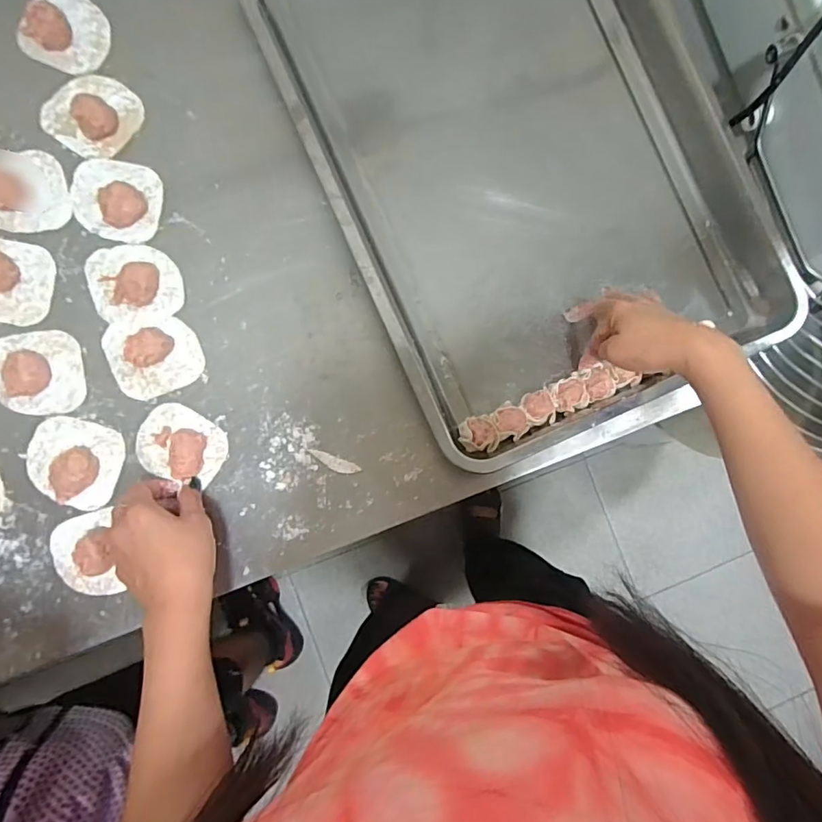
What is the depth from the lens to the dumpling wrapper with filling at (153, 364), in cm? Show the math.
Opposite edges: (106, 359), (205, 359)
Physical span across the view ≈ 9.0 cm
Span in the image = 205 − 106 = 99 px
Focal length ≈ 520 px
Distance from the camera = focal length × physical span / span in the image = 520 × 9.0 / 99 = 47.3 cm
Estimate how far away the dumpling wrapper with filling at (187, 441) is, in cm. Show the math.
Opposite edges: (141, 423), (219, 472)
Physical span across the view ≈ 8.3 cm
Span in the image = √((219 − 141)² + (472 − 423)²) = 92 px
Distance from the camera = focal length × physical span / span in the image = 520 × 8.3 / 92 = 46.9 cm
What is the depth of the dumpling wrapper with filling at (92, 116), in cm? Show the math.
Opposite edges: (39, 116), (145, 116)
Physical span across the view ≈ 9.8 cm
Span in the image = 145 − 39 = 106 px
Distance from the camera = focal length × physical span / span in the image = 520 × 9.8 / 106 = 48.1 cm
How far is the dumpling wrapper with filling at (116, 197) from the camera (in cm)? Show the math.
Opposite edges: (71, 200), (164, 200)
Physical span across the view ≈ 8.6 cm
Span in the image = 164 − 71 = 93 px
Distance from the camera = focal length × physical span / span in the image = 520 × 8.6 / 93 = 48.1 cm
